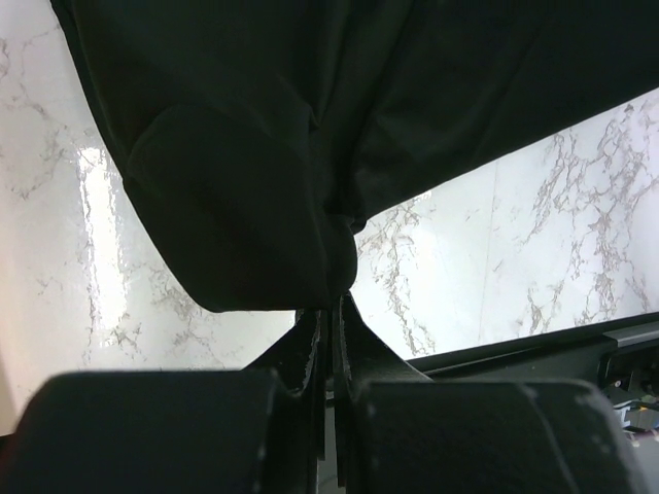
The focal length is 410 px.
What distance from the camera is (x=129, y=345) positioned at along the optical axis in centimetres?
26.7

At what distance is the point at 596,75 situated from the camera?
304 mm

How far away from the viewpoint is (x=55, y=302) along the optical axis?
24.5 centimetres

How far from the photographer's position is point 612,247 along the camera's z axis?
16.90 inches

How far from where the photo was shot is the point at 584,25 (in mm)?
292

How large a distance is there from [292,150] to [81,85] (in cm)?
12.4

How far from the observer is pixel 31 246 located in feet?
0.769

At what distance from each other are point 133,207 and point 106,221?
1.8 centimetres

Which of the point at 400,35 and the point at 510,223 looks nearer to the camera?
the point at 400,35

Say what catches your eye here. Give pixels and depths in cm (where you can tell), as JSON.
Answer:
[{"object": "black shirt", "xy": [257, 154]}, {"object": "table", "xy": [515, 237], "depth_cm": 37.4}]

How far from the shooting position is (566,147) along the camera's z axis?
1.226 ft

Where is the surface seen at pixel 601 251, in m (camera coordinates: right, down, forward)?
(0.283, 0.003, 0.424)

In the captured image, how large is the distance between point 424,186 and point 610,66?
0.544 feet

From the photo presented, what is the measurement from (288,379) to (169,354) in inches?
9.39

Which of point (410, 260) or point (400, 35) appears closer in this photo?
point (400, 35)

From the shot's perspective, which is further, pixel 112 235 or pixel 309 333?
pixel 112 235

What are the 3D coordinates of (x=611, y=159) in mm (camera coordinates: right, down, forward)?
(276, -90, 399)

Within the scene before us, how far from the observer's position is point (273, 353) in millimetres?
88
